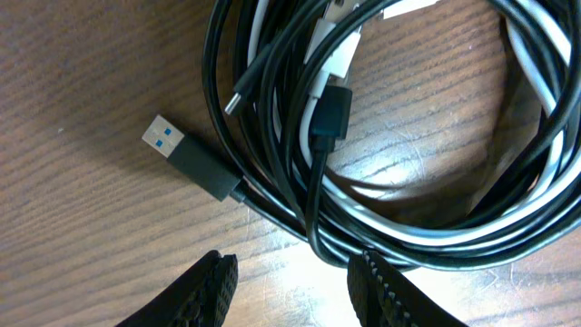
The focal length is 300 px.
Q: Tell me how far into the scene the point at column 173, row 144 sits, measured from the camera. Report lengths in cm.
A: roughly 11.5 cm
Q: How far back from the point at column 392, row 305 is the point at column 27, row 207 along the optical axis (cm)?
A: roughly 6.6 cm
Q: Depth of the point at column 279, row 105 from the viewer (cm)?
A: roughly 9.9 cm
